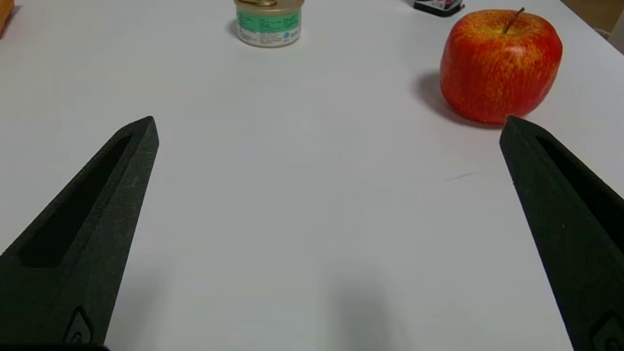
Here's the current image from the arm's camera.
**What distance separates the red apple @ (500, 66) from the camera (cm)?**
Around 29.2 cm

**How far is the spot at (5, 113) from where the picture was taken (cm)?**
Around 31.8 cm

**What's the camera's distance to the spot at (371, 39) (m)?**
Around 0.432 m

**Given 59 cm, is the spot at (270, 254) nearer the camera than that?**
Yes

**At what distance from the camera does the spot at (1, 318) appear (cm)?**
Around 6.3 cm

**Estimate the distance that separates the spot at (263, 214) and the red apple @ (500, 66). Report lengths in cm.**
Around 17.8 cm

